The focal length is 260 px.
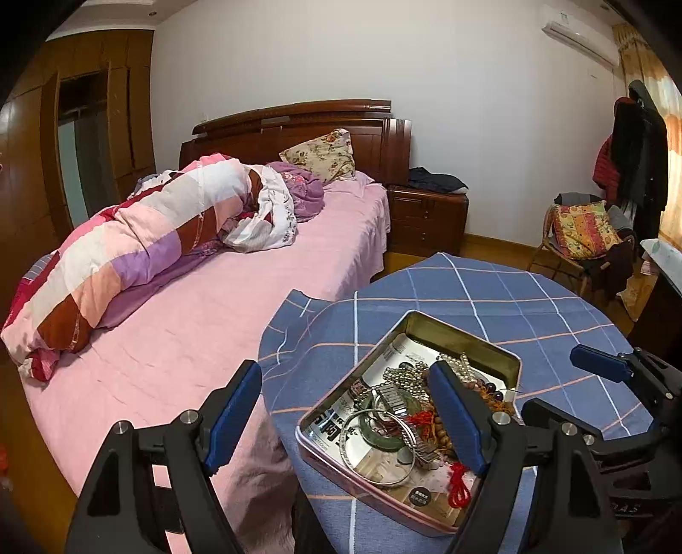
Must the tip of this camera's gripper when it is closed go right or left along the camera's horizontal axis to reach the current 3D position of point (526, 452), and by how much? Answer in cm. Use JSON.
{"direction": "right", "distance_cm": 5.8}

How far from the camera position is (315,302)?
588 mm

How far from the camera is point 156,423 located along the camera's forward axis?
33.4cm

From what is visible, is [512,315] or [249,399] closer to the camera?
[249,399]

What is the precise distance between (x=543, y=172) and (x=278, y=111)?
2135 mm

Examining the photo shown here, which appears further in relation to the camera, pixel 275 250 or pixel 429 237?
pixel 429 237

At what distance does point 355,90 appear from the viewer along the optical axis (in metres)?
1.514

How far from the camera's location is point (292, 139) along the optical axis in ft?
5.362

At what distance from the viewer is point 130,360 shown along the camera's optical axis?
43.9 cm

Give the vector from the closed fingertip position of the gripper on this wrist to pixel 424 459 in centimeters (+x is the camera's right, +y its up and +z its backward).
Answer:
(6.3, -9.3, -3.7)

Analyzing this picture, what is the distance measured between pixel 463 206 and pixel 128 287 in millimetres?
1741

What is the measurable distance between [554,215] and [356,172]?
1.292 metres

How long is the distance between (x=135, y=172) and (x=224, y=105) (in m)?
1.232

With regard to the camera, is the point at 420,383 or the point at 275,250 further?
the point at 275,250

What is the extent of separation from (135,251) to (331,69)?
186.7 cm

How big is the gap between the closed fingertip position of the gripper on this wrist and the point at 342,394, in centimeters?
12.0

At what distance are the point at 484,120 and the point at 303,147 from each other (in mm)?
1342

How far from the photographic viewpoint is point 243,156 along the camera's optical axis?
1.763m

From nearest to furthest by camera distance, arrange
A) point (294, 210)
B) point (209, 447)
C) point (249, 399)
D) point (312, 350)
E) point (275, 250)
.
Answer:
point (209, 447) < point (249, 399) < point (312, 350) < point (275, 250) < point (294, 210)

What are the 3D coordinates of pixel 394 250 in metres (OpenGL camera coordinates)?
(0.351, 0.301, -1.761)

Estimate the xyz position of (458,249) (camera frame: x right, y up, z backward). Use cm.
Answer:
(78.4, 30.6, -166.0)

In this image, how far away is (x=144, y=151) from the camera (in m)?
1.932

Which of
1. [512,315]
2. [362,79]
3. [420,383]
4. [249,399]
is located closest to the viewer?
[249,399]

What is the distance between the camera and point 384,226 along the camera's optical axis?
4.664ft

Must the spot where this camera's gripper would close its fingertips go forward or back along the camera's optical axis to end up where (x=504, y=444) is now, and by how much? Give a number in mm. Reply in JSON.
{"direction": "back", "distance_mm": 73}

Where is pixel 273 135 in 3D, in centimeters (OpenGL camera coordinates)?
(-52.7, 119.4, -166.3)

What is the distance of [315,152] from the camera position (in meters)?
1.503
